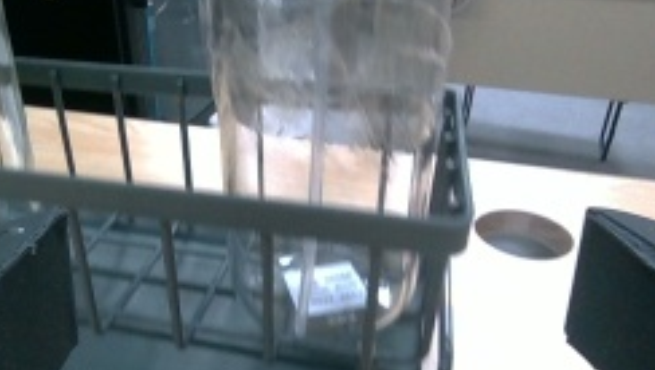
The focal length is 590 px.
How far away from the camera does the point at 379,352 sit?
19.9 centimetres

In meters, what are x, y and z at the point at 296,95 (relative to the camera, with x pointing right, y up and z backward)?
(-0.007, 0.021, -0.134)

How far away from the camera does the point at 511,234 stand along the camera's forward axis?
1.043 ft

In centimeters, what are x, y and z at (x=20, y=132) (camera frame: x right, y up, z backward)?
(-10.0, 1.7, -18.2)

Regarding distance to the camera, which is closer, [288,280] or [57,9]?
[288,280]

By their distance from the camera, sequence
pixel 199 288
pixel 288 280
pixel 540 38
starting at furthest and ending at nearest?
1. pixel 540 38
2. pixel 199 288
3. pixel 288 280

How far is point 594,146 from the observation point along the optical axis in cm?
201.9

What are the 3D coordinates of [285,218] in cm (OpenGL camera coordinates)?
(-1.0, -0.8, -13.5)

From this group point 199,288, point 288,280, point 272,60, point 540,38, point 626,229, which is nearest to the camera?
point 626,229

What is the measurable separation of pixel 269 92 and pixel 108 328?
0.390ft

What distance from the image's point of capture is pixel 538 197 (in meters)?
0.356

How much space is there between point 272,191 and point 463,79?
4.585ft

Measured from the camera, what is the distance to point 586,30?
1376mm

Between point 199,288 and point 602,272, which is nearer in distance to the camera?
point 602,272

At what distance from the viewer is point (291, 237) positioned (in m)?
0.136

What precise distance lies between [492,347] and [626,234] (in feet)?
0.543

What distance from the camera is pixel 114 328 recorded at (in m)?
0.202

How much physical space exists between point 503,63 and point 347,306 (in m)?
1.384

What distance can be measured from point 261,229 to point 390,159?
0.035 m

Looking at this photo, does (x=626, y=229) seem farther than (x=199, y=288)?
No

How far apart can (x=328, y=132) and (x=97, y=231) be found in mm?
145

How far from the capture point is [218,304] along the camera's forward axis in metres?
0.211

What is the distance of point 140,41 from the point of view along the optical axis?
4.538 ft
